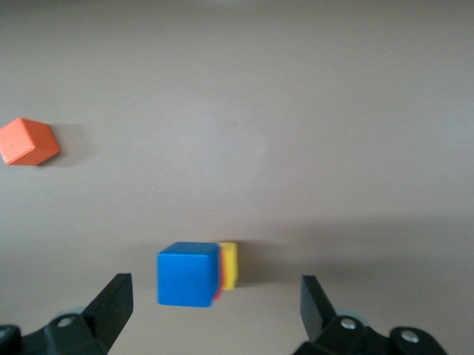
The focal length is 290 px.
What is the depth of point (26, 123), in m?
0.388
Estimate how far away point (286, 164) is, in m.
0.389
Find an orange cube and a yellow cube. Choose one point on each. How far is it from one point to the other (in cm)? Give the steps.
Orange cube: pixel (29, 141), depth ≈ 38.1 cm
Yellow cube: pixel (229, 265), depth ≈ 34.7 cm
Gap in the image plane ≈ 31.1 cm
Depth gap = 38.1 − 34.7 = 3.4 cm
Total distance = √(gap in the image plane² + depth gap²) = √(31.1² + 3.4²) = 31.3 cm
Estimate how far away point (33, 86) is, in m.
0.434
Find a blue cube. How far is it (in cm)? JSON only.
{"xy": [187, 274], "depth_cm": 25.7}
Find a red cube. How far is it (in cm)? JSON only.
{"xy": [218, 287], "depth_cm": 28.9}
